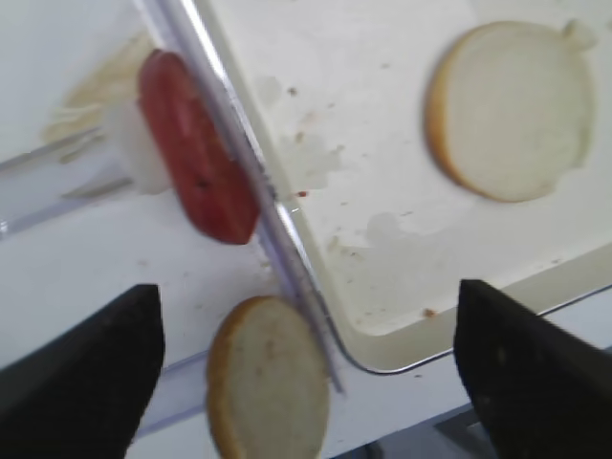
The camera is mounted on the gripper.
Is the tomato slice sitting left or right of the fingertips?
left
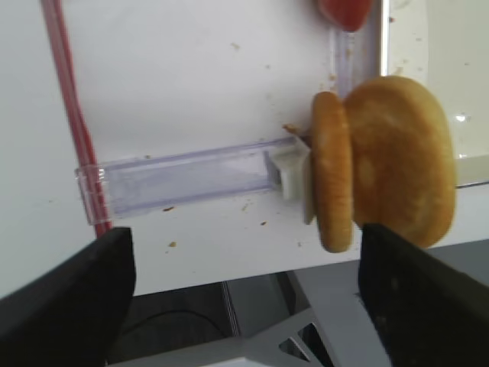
Is the tomato slice sitting left or right of the fingertips?
right
